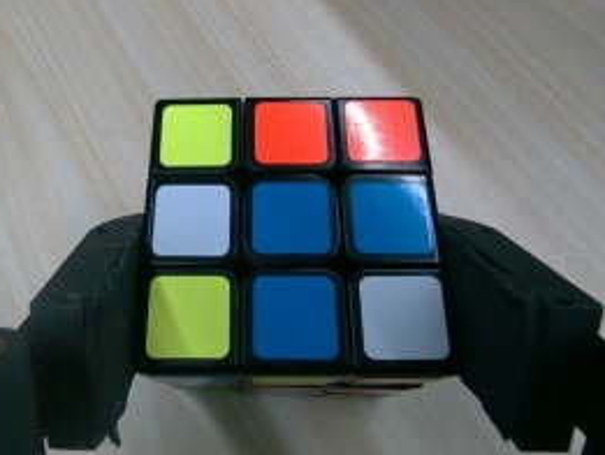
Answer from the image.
Which is at less depth: the spot at pixel x=147, y=135 or the spot at pixel x=165, y=117?
=> The spot at pixel x=165, y=117.
What's the range from the camera to the spot at pixel x=295, y=89?
=> 174 mm.
Which is the more distant of the spot at pixel x=460, y=35 and the spot at pixel x=457, y=328?
=> The spot at pixel x=460, y=35.
Not the pixel distance, the real one: how far is the spot at pixel x=374, y=254 from the spot at pixel x=147, y=135?
=> 109 mm.
Please tell me the depth of the spot at pixel x=374, y=254 as seen from the camera.
=> 82 mm.
From where this photo was taken, how far away is the spot at pixel x=70, y=367?
=> 63 mm.
